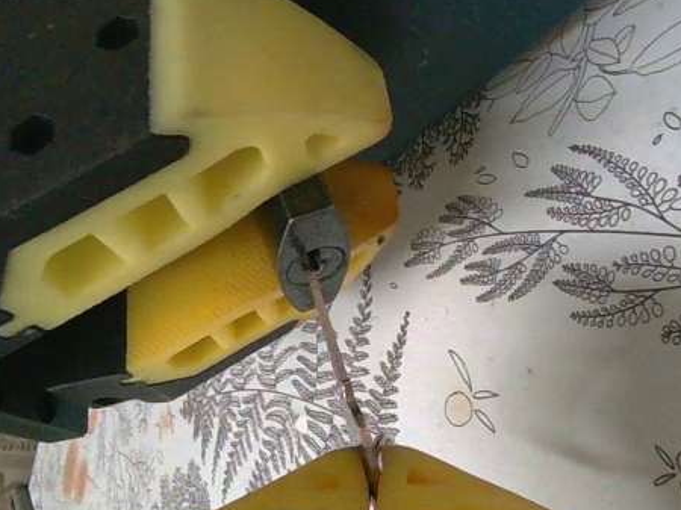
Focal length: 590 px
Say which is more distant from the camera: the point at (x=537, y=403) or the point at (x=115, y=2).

The point at (x=537, y=403)

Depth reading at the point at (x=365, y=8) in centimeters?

11 cm

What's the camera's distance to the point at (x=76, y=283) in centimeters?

8 cm

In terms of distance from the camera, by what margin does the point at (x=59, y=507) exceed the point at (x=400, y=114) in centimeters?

29 cm

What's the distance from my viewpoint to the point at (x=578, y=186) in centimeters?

12 cm

